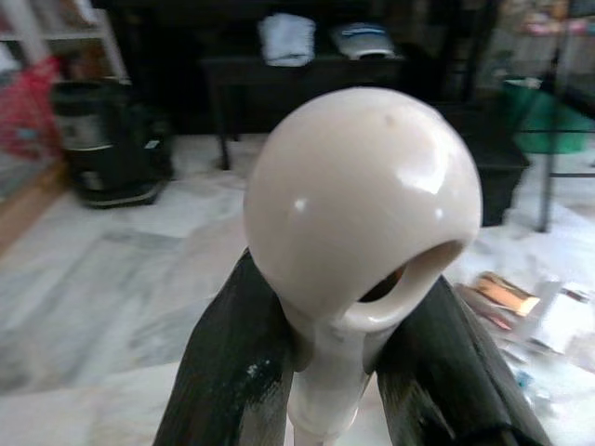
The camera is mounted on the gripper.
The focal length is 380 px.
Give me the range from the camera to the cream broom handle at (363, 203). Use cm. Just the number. 5.8
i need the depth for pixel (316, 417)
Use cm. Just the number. 10.3
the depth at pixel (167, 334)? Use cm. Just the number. 93.0
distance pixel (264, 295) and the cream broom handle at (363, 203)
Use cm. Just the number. 2.4
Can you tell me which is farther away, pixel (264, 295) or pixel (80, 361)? pixel (80, 361)
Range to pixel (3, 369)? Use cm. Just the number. 87.6
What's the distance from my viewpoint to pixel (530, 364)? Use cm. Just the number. 85.6
